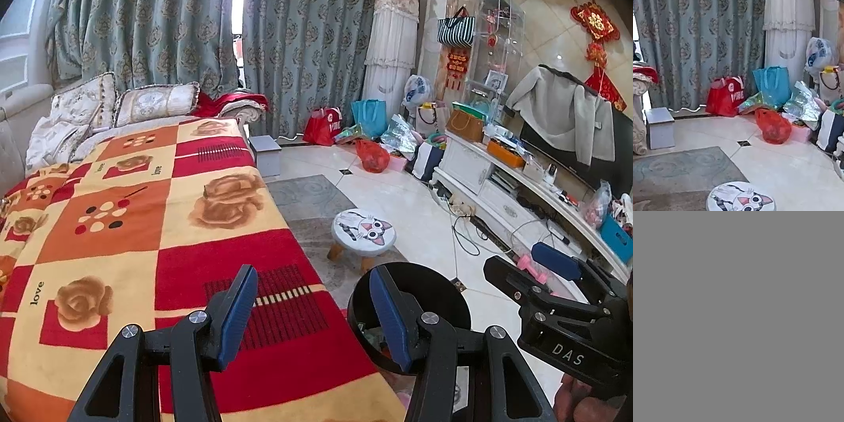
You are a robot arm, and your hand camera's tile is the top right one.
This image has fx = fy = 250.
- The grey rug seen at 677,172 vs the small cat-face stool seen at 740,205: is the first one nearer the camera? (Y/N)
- N
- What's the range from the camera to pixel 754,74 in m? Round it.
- Approx. 2.4 meters
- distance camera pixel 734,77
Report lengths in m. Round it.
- Approx. 2.3 meters
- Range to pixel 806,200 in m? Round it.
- Approx. 1.2 meters
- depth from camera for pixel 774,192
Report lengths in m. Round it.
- Approx. 1.3 meters
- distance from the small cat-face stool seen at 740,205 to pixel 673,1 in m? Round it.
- Approx. 1.8 meters
